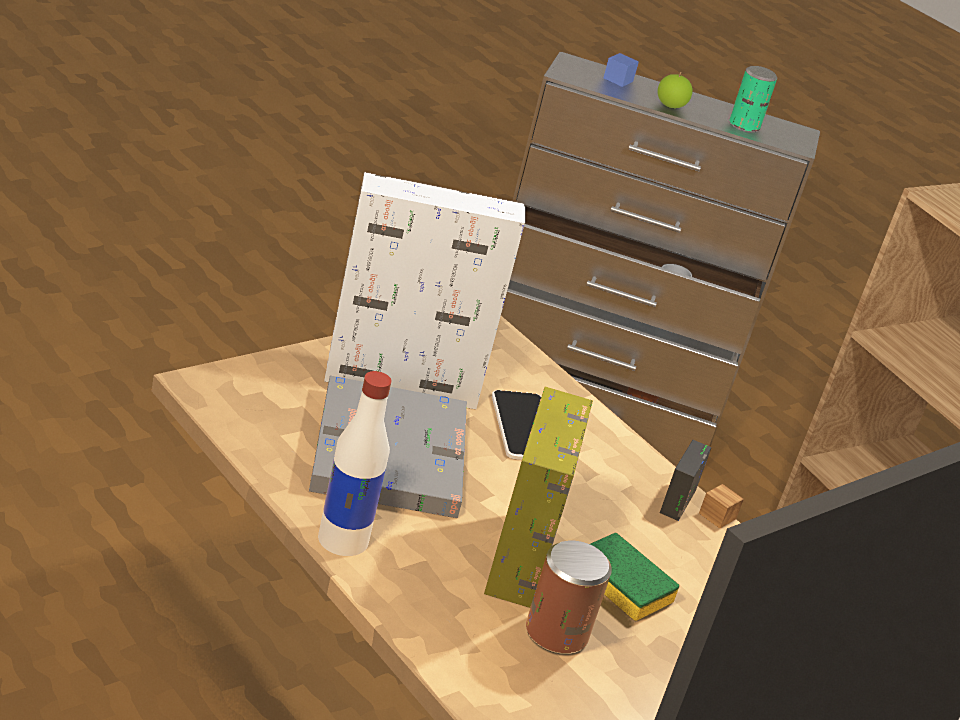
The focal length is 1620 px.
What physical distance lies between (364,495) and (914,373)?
140.9 centimetres

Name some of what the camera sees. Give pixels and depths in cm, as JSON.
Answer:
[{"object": "box", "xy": [685, 480], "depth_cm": 203.6}]

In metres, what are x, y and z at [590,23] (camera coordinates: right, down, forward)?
(0.394, -1.199, 5.760)

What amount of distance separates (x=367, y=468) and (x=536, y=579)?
0.233 metres

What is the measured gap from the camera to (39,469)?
121.93 inches

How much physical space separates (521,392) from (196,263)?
1797mm

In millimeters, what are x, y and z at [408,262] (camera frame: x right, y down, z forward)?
(-91, -124, 2058)

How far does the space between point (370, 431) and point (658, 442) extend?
180.7 cm

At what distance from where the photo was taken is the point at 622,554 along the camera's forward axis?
76.43 inches

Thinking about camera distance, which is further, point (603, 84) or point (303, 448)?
point (603, 84)

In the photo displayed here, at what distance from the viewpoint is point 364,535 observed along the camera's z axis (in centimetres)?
186.8

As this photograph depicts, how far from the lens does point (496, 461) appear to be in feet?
6.861

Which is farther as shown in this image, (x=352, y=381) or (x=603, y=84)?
(x=603, y=84)

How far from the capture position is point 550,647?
5.920 feet

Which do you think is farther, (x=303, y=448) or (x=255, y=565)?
(x=255, y=565)

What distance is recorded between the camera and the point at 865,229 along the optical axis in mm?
4805

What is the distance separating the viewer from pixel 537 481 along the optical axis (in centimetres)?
177.4

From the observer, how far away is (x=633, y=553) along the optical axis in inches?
76.67
